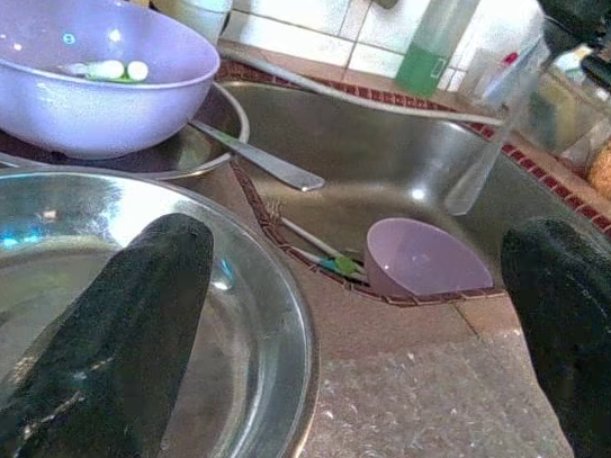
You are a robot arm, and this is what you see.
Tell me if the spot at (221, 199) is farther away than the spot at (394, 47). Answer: No.
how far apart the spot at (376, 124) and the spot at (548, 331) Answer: About 20.5 in.
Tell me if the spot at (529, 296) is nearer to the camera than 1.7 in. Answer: No.
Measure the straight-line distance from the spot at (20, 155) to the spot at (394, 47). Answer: About 21.0 in.
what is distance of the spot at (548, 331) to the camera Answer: About 3.2 in.
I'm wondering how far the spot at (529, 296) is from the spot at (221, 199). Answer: About 8.5 in.
